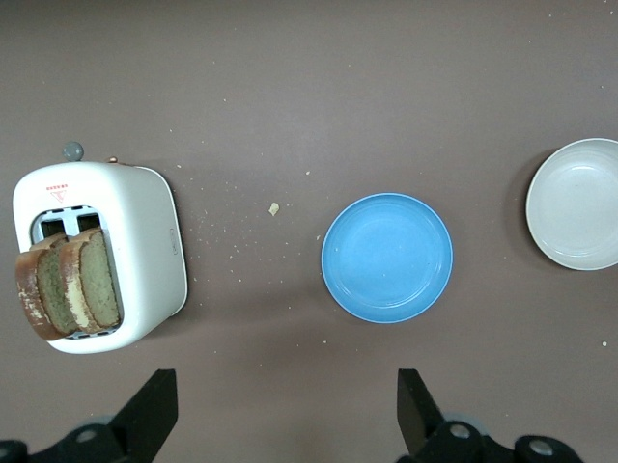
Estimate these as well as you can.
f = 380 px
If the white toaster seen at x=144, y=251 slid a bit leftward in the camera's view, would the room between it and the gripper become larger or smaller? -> larger
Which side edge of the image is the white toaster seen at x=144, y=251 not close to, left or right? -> right
